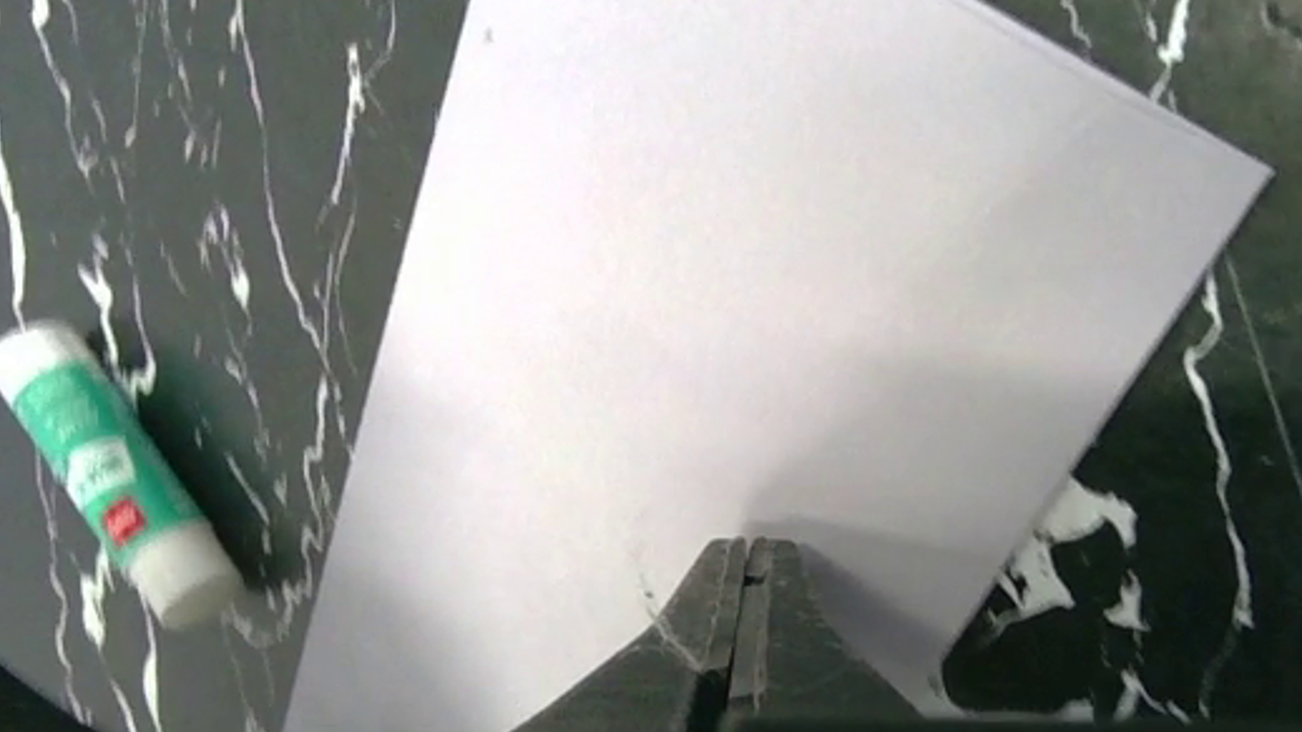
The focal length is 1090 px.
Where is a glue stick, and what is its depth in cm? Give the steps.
Position in the image: (116, 476)
Endpoints: (18, 329), (211, 618)
Apparent span = √((211 - 18)² + (618 - 329)²) = 348 px
Actual span ≈ 7.8 cm
Depth = focal length × actual span / apparent span = 1090 × 7.8 / 348 = 24.4 cm
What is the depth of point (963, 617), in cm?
14.4
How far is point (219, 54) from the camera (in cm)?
20.0
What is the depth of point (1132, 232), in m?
0.121
